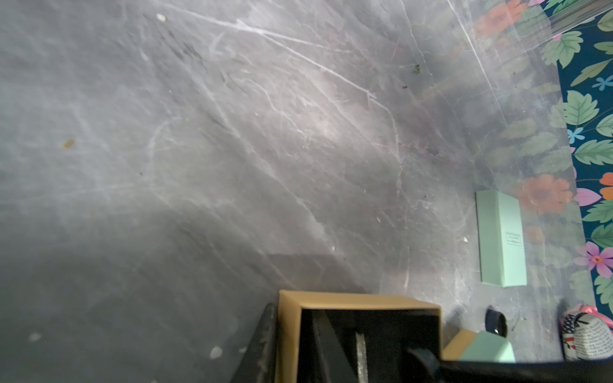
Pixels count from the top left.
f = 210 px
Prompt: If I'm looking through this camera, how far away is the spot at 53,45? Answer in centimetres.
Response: It's about 7.0 centimetres away.

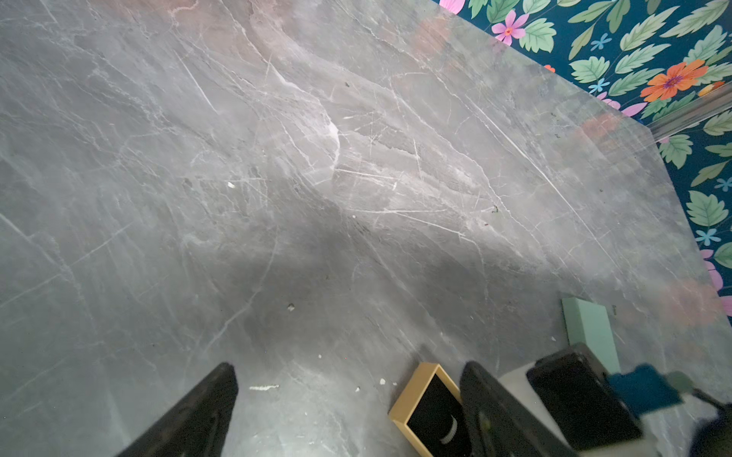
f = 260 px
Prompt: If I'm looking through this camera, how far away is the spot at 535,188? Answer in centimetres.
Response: It's about 35.7 centimetres away.

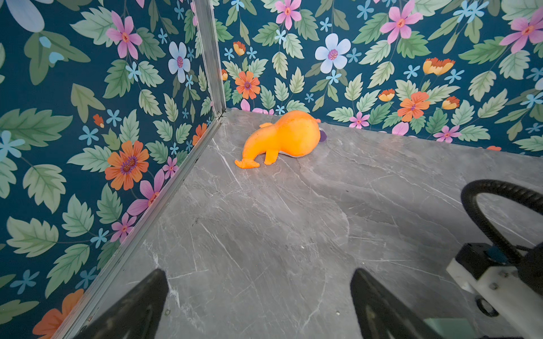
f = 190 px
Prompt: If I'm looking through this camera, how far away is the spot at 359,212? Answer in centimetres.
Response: It's about 39.6 centimetres away.

